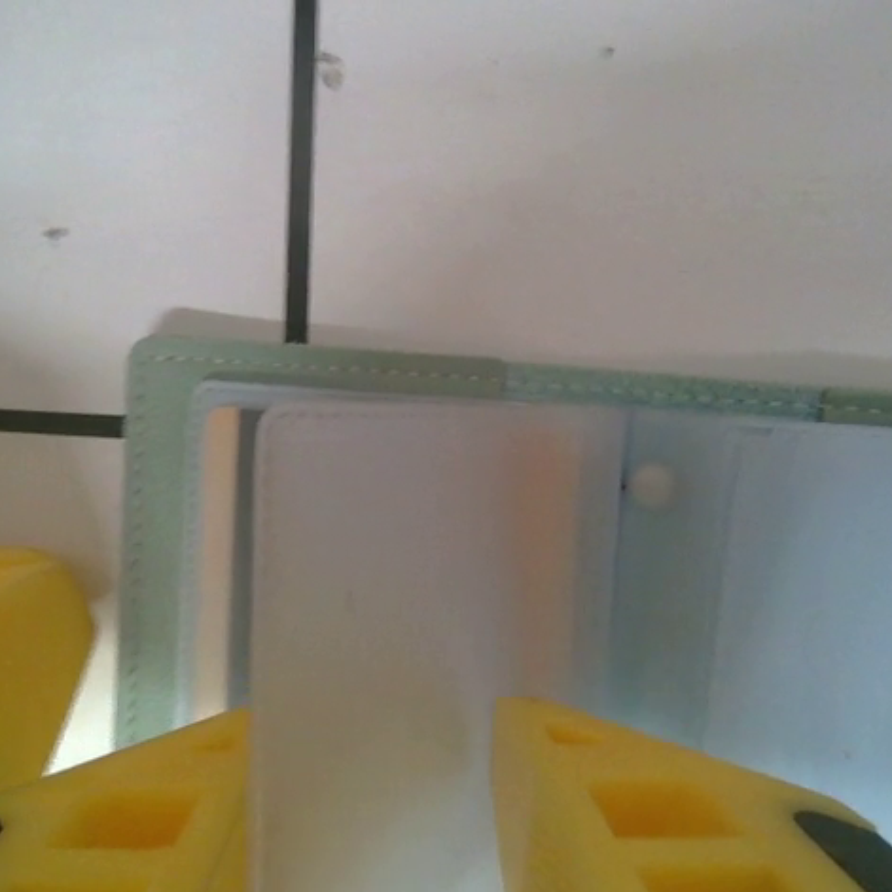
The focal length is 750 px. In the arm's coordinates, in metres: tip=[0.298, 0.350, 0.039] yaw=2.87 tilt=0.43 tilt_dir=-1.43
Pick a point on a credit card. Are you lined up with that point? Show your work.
Credit card: at (413, 606)
Where the gripper would land: (412, 686)
Offset right in the image ≈ 0.000 m
Offset up in the image ≈ 0.012 m
Image right, in the arm's axes = (cos(yaw), sin(yaw)) = (cos(2.87), sin(2.87)) = (-0.963, 0.268)
Image up, in the arm's axes = (-sin(yaw), cos(yaw)) = (-0.268, -0.963)
Move = offset right × image right + offset up × image up = 0.000 × (-0.963, 0.268) + 0.012 × (-0.268, -0.963) = (-0.003, -0.012) m
Goal = tip + move = (0.298, 0.350) + (-0.003, -0.012) = (0.295, 0.338) m
Distance to move = √((-0.003)² + (-0.012)²) = 0.012 m
Lined up (within 0.02 m)? 0.012 < 0.02, so yes
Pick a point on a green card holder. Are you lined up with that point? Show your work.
Green card holder: at (158, 531)
Where the gripper would land: (412, 686)
Offset right in the image ≈ -0.044 m
Offset up in the image ≈ 0.022 m
Image right, in the arm's axes = (cos(yaw), sin(yaw)) = (cos(2.87), sin(2.87)) = (-0.963, 0.268)
Image up, in the arm's axes = (-sin(yaw), cos(yaw)) = (-0.268, -0.963)
Move = offset right × image right + offset up × image up = -0.044 × (-0.963, 0.268) + 0.022 × (-0.268, -0.963) = (0.036, -0.033) m
Goal = tip + move = (0.298, 0.350) + (0.036, -0.033) = (0.334, 0.317) m
Distance to move = √(0.036² + (-0.033)²) = 0.049 m
Lined up (within 0.02 m)? 0.049 ≥ 0.02, so no
